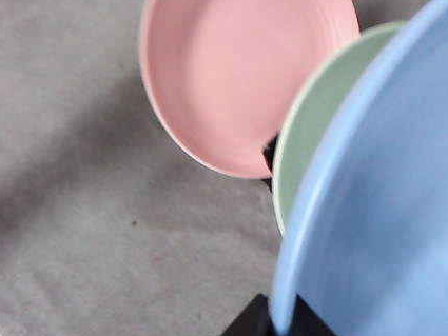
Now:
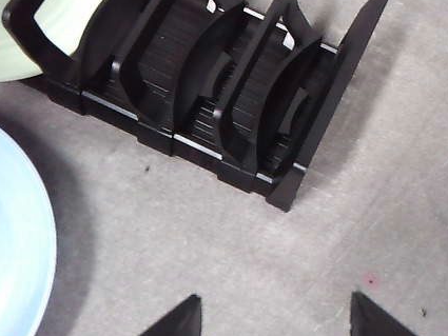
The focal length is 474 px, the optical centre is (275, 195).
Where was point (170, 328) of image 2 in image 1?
on the gripper
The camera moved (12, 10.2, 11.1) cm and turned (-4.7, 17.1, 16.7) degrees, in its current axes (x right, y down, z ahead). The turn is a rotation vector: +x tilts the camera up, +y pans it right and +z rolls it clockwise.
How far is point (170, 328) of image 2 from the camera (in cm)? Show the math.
In image 1: it moves with the camera, so can't triangulate
Estimated depth: about 10.1 cm
